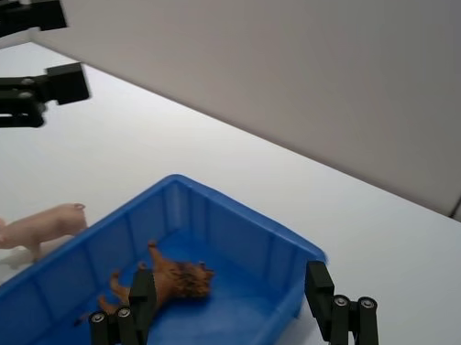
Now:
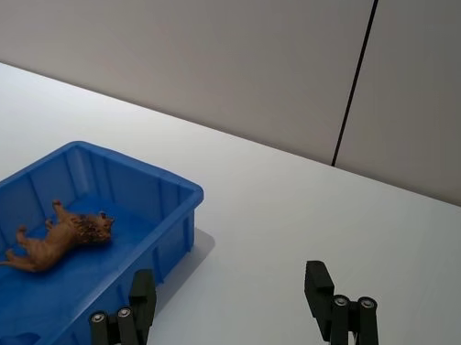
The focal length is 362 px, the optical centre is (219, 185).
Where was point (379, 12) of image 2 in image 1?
out of view
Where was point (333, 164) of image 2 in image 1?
[452, 215]
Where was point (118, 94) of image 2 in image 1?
[203, 108]
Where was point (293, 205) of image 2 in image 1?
[411, 267]
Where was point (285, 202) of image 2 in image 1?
[401, 262]
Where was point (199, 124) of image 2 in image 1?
[292, 151]
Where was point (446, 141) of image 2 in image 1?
out of view
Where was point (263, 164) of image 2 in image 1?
[370, 208]
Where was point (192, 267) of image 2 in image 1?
[301, 339]
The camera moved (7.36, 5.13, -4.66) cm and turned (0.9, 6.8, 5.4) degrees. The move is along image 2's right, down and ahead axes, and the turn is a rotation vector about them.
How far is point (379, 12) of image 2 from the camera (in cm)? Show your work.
Match in image 1: out of view, so can't triangulate
Estimated depth ≈ 39.5 cm
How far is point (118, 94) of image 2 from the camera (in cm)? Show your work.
Match in image 1: (203, 108)
Lens distortion: small
With the camera's turn undone = (203, 108) rotated by (-0.9, -6.8, -5.4) degrees = (153, 117)
Parallax in x = 153 - 118 = 35 px
Pixels from centre = 153 - 219 = -66 px
Depth = (focal length * move right - pixels from centre * move ahead) / parallax = (362 * 7.36 - (-66) * (-4.66)) / 35 = (2664.32 - 307.56) / 35 = 2356.76 / 35 = 67.3 cm
